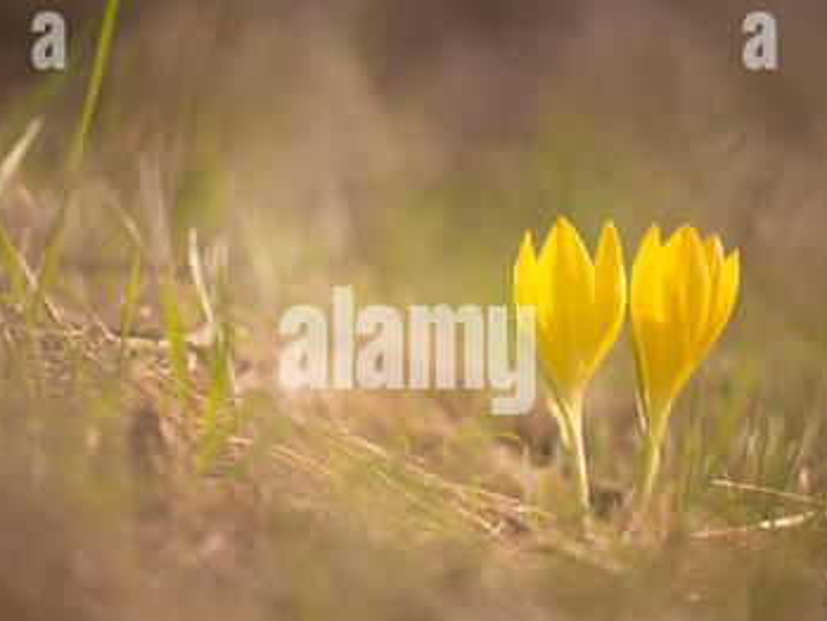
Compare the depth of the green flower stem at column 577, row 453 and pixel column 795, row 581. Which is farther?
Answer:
the green flower stem at column 577, row 453
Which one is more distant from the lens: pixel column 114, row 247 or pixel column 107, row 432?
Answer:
pixel column 114, row 247
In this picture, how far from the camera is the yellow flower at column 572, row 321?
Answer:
12.4 inches
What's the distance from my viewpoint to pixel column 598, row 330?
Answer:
12.4 inches
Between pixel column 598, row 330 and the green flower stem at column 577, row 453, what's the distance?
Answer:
1.7 inches
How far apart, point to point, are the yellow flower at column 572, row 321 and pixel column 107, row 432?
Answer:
6.0 inches
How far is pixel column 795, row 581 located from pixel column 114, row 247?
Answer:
11.8 inches
